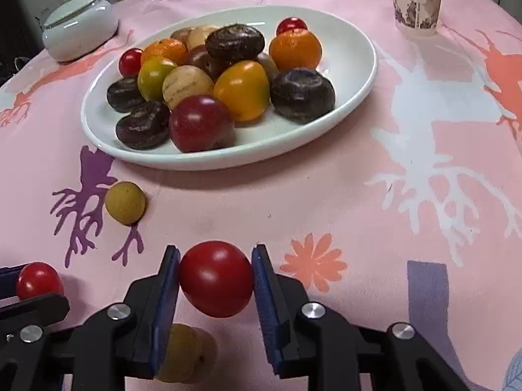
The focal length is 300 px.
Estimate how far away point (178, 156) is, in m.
0.161
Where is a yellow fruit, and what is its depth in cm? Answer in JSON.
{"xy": [126, 201], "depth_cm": 17.5}
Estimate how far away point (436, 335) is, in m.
0.098
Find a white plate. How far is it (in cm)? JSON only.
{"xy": [347, 65], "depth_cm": 22.3}
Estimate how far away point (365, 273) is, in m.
0.130
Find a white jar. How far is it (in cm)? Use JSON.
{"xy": [77, 27], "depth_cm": 40.0}
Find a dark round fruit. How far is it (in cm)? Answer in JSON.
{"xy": [301, 95], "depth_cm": 18.4}
